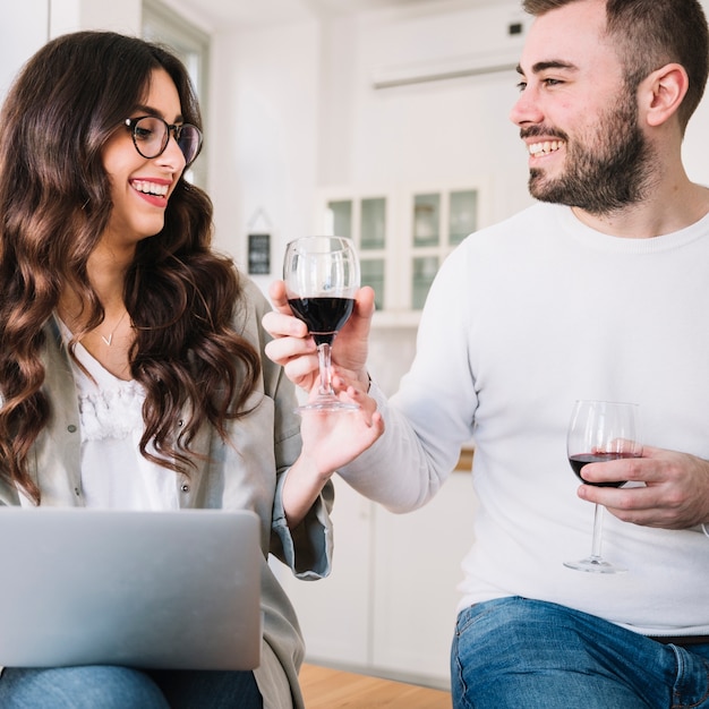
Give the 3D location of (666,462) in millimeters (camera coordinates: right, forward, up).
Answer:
(437, 1283, -152)

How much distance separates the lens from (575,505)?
1500 millimetres

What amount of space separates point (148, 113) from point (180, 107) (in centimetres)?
13

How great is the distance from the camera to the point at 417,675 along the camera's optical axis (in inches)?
150

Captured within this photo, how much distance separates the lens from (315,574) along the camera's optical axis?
62.8 inches

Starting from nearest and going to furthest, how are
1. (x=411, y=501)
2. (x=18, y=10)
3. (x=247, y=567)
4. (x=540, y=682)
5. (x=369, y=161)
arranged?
1. (x=247, y=567)
2. (x=540, y=682)
3. (x=411, y=501)
4. (x=18, y=10)
5. (x=369, y=161)

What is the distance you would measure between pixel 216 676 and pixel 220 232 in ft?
12.7

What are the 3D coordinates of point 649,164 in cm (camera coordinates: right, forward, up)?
(53, 165, 34)

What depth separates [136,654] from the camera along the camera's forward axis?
1.13 m

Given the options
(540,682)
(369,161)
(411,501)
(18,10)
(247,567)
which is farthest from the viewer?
(369,161)

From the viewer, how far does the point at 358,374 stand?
4.50 feet

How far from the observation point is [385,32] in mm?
4707

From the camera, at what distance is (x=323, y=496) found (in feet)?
5.41

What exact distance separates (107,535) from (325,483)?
2.09 feet

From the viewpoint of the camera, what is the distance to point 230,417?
1609 millimetres

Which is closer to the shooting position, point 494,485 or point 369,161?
point 494,485

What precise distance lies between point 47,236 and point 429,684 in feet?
9.33

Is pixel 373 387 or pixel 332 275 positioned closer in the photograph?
pixel 332 275

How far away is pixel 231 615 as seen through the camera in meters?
1.07

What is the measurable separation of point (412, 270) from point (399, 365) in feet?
1.78

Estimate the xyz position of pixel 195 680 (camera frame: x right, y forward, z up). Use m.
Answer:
(-0.23, 1.33, -0.47)

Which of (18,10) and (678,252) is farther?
(18,10)

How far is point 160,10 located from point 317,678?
12.2 feet
